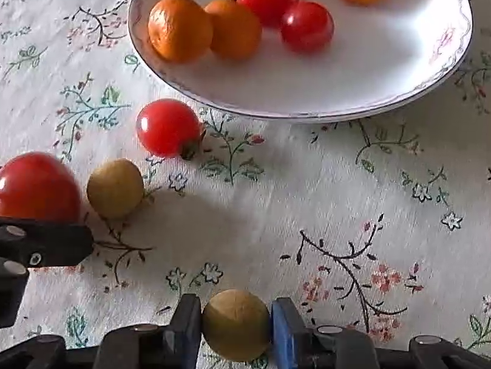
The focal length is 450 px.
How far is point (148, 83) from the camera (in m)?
0.24
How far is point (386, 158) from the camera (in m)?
0.20
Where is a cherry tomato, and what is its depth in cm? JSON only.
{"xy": [167, 127], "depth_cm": 19.7}
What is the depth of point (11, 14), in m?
0.29
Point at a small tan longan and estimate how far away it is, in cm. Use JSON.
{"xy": [236, 324], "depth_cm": 13.4}
